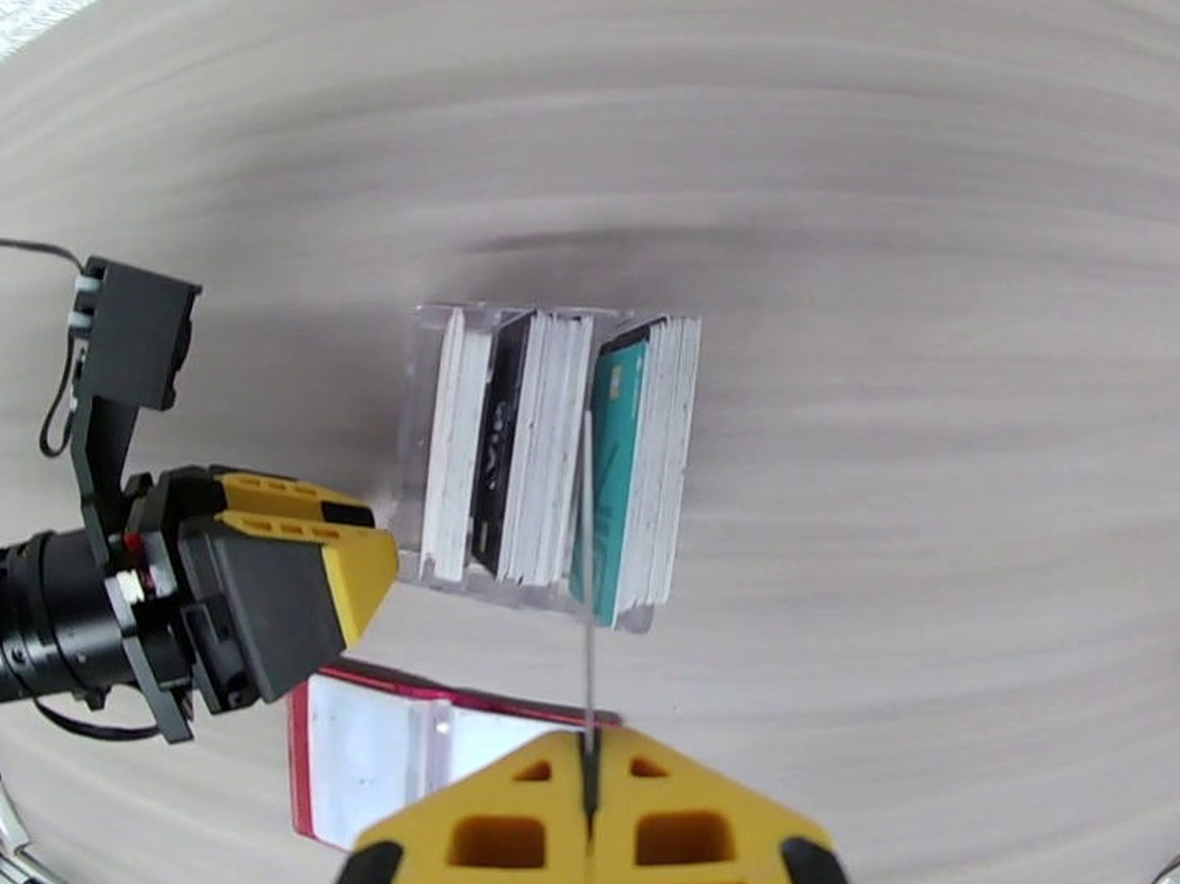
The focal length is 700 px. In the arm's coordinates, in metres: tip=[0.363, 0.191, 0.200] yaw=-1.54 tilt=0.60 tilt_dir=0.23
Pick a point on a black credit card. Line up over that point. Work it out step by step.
Black credit card: at (511, 342)
Where the gripper would land: (667, 589)
Gap right in the image ≈ -0.046 m
Gap up in the image ≈ 0.087 m
Image right, in the arm's axes = (cos(yaw), sin(yaw)) = (cos(-1.54), sin(-1.54)) = (0.031, -1.000)
Image up, in the arm's axes = (-sin(yaw), cos(yaw)) = (1.000, 0.031)
Move = gap right × image right + gap up × image up = -0.046 × (0.031, -1.000) + 0.087 × (1.000, 0.031) = (0.086, 0.049) m
Target = tip + move = (0.363, 0.191) + (0.086, 0.049) = (0.449, 0.240) m
Distance to move = √(0.086² + 0.049²) = 0.099 m
Lined up to begin with (within 0.02 m)? 0.099 ≥ 0.02, so no
